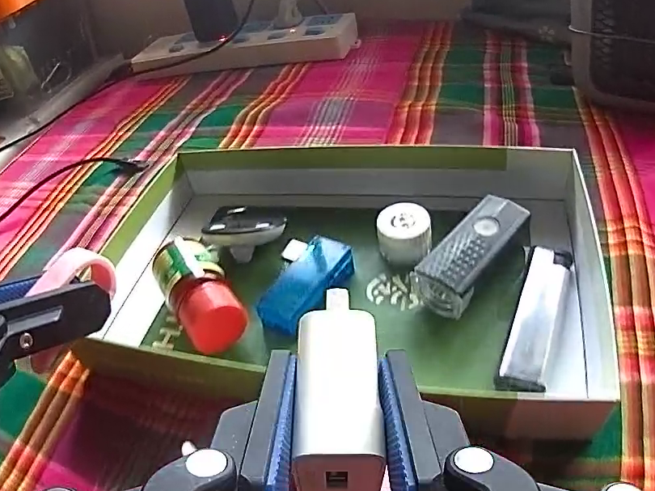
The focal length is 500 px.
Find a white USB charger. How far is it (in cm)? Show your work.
Location: (337, 393)
Edge pixels: (295, 395), (379, 395)
Apparent size = 379 − 295 = 84 px
Actual size ≈ 1.8 cm
Depth = focal length × actual size ÷ apparent size = 500 × 1.8 ÷ 84 = 10.7 cm
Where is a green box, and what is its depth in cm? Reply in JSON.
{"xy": [593, 402], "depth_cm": 14.4}
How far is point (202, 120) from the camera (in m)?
0.407
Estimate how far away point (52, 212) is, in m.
0.352
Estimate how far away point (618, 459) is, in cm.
15.5
